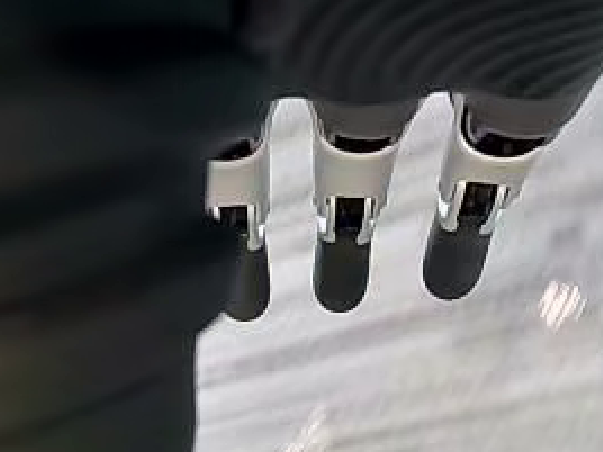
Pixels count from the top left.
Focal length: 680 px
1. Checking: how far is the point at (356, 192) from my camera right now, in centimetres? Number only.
16
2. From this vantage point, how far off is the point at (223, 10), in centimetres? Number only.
6
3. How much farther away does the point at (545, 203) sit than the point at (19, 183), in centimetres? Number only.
52
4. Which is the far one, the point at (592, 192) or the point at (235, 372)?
point at (235, 372)
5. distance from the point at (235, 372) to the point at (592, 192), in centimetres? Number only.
34
